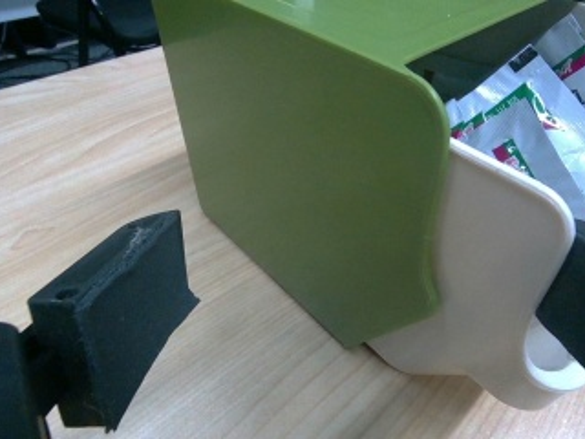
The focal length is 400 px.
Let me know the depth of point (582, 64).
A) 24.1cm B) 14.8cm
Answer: B)
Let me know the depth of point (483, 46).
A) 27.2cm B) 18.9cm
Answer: B)
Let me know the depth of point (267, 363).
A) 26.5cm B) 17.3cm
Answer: B)
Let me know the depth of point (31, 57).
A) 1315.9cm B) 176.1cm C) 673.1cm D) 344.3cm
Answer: B)
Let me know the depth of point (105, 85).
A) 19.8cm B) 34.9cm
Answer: B)
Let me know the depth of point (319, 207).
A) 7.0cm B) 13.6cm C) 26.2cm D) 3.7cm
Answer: B)
